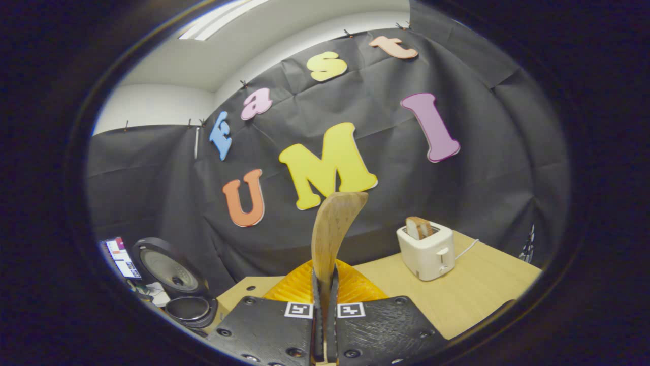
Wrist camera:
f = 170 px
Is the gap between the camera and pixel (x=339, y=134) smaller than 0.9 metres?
yep
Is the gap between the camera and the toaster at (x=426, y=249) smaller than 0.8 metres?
yep
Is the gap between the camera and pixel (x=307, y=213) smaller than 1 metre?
yep
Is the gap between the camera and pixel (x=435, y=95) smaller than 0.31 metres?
nope
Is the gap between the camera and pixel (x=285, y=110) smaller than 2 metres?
yep
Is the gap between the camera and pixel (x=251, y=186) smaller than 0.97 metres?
yep
